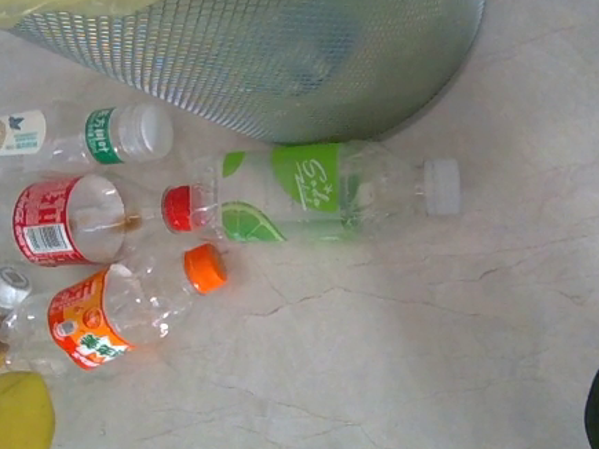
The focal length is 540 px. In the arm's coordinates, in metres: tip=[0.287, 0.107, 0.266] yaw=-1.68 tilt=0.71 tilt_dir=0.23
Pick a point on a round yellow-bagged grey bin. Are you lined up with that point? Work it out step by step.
Round yellow-bagged grey bin: at (291, 55)
Spot straight below the gripper: (432, 328)
Gap right in the image ≈ -0.032 m
Gap up in the image ≈ 0.105 m
Image right, in the arm's axes = (cos(yaw), sin(yaw)) = (cos(-1.68), sin(-1.68)) = (-0.109, -0.994)
Image up, in the arm's axes = (-sin(yaw), cos(yaw)) = (0.994, -0.109)
Move = gap right × image right + gap up × image up = -0.032 × (-0.109, -0.994) + 0.105 × (0.994, -0.109) = (0.108, 0.020) m
Goal = tip + move = (0.287, 0.107) + (0.108, 0.020) = (0.395, 0.127) m
Distance to move = √(0.108² + 0.020²) = 0.110 m
Lined up (within 0.02 m)? 0.110 ≥ 0.02, so no
